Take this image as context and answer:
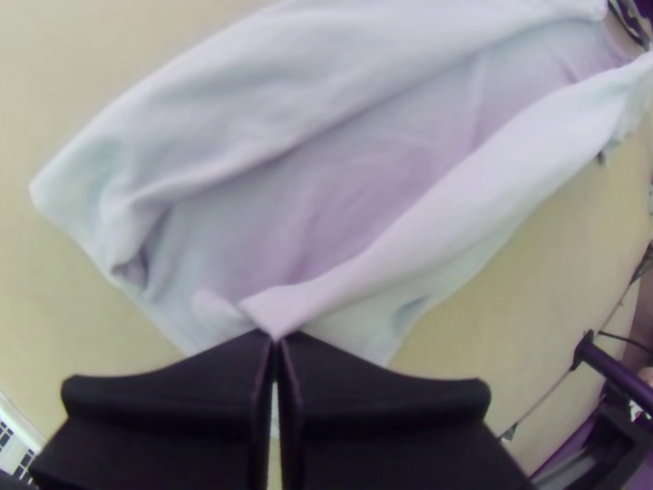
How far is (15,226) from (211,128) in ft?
0.517

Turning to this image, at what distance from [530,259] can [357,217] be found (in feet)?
0.574

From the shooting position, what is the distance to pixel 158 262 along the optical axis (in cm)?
16.2

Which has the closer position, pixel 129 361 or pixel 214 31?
pixel 214 31

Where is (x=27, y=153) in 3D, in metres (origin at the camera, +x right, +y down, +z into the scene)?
(-0.187, -0.062, 0.124)

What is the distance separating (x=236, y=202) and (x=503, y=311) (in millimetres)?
236

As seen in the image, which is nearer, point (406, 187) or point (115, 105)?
point (115, 105)

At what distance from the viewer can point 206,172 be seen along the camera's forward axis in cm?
14.3

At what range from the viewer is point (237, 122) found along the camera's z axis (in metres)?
0.143

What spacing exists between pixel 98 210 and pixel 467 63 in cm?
25.4

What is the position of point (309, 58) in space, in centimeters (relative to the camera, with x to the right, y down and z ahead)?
(-0.5, -9.8, 14.4)

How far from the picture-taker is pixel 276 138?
151 millimetres

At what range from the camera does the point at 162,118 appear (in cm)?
12.8

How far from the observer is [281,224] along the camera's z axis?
6.88 inches

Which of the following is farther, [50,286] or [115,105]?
[50,286]

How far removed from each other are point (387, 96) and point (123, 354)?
0.239 metres

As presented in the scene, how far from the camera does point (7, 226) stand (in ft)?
0.425

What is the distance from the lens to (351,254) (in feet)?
0.623

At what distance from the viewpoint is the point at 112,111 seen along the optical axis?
0.121 meters

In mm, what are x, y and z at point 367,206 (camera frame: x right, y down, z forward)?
(25, -23, 184)

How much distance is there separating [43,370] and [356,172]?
11.10 inches
